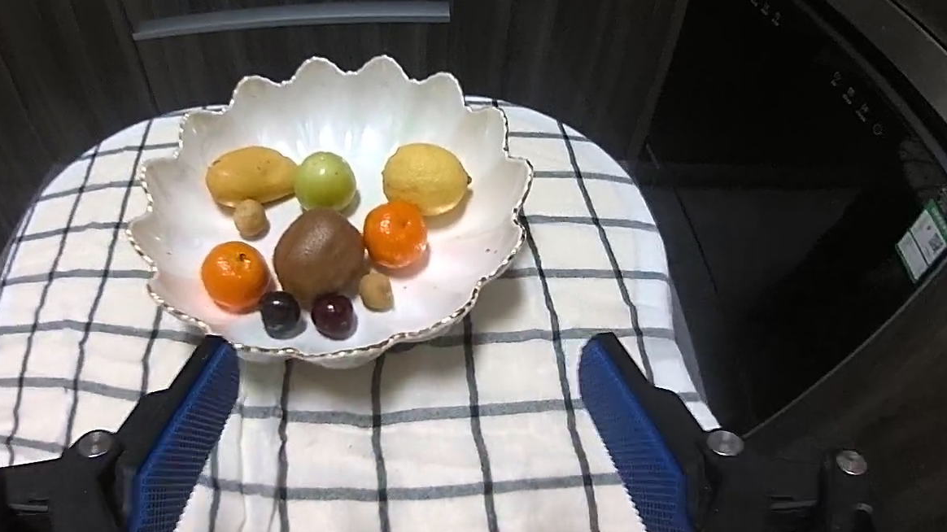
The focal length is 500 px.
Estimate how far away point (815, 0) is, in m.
0.39
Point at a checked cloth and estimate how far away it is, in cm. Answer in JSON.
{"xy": [401, 497], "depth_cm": 25.6}
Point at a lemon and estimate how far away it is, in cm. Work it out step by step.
Location: (427, 177)
Edge pixels: (388, 160), (466, 197)
Span in pixels = √((466 − 388)² + (197 − 160)²) = 86 px
Physical span ≈ 6.3 cm
Distance = focal length × physical span / span in pixels = 500 × 6.3 / 86 = 36.6 cm
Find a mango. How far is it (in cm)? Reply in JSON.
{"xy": [250, 176], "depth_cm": 38.5}
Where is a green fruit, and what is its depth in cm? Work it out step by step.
Location: (325, 181)
Edge pixels: (294, 180), (356, 184)
Span in pixels = √((356 − 294)² + (184 − 180)²) = 62 px
Physical span ≈ 4.8 cm
Distance = focal length × physical span / span in pixels = 500 × 4.8 / 62 = 38.7 cm
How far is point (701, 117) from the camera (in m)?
0.71
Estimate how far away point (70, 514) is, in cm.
5.1
